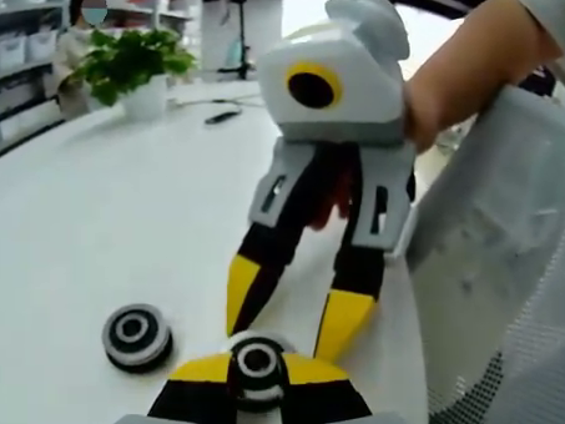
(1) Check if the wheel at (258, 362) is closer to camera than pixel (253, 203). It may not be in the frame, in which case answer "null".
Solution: Yes
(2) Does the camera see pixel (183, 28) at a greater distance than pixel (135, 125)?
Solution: Yes
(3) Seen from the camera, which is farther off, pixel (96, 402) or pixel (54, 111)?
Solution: Pixel (54, 111)
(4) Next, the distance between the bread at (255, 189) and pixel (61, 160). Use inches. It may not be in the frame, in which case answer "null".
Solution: null
